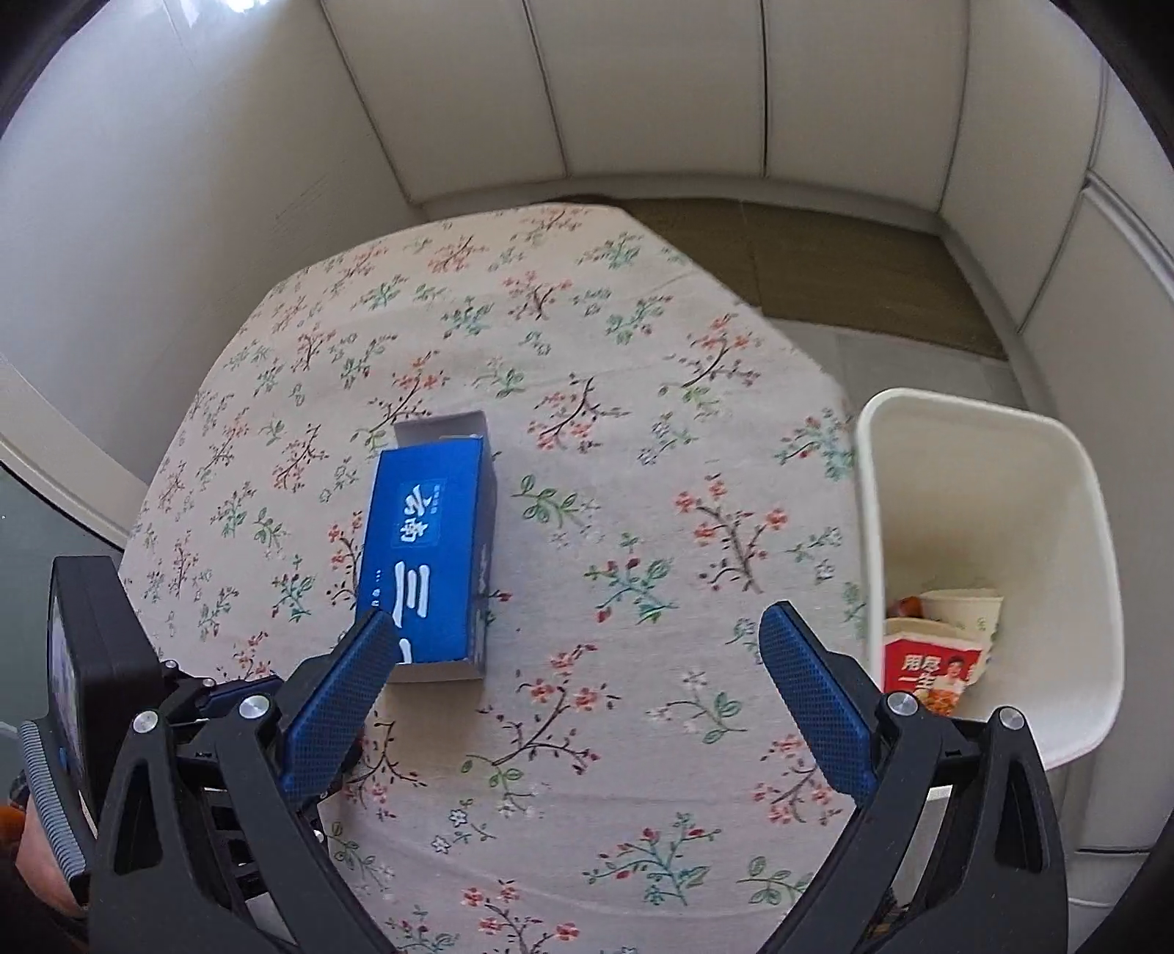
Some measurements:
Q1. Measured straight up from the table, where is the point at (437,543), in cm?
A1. around 4.1 centimeters

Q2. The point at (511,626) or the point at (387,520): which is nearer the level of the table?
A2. the point at (511,626)

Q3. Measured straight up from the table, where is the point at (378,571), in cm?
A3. around 4.1 centimeters

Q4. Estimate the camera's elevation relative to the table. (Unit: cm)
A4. around 20.0 centimeters

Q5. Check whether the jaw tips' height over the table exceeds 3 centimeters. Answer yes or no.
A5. yes

